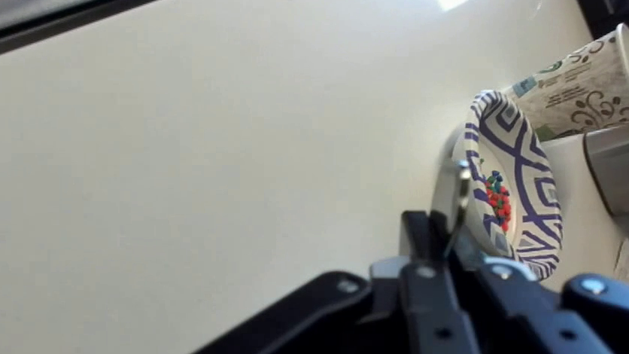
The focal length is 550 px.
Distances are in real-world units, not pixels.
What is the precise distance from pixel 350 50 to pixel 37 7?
0.181 meters

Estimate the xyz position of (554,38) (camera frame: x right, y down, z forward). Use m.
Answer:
(0.318, -0.183, 0.729)

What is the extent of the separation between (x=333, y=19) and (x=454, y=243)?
24.3 centimetres

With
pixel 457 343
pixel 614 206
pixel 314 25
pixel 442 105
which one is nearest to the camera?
pixel 457 343

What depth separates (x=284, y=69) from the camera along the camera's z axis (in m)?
0.308

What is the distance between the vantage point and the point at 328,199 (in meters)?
0.306

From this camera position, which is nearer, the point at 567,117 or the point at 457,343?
the point at 457,343

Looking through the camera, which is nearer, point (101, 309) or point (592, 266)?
point (101, 309)

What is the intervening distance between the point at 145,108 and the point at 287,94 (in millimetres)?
91

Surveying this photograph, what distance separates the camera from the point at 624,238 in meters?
0.723

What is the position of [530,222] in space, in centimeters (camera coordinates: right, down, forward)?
(18.3, 3.9, 46.4)

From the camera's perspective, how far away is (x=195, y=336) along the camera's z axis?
22.2 centimetres

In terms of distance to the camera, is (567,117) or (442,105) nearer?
(442,105)

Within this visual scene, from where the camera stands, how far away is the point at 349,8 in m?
0.375

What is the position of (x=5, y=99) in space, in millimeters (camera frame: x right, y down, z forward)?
(-106, -26, 194)

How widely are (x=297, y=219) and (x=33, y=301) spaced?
13.3cm

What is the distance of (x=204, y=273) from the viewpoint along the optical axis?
0.767 ft

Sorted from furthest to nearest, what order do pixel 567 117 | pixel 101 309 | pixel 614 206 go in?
pixel 614 206
pixel 567 117
pixel 101 309

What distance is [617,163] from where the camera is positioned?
66.8cm

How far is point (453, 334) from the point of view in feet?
0.315

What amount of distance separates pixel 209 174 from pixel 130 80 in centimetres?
5.1

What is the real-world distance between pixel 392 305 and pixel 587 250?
558 millimetres

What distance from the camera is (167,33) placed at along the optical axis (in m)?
0.254
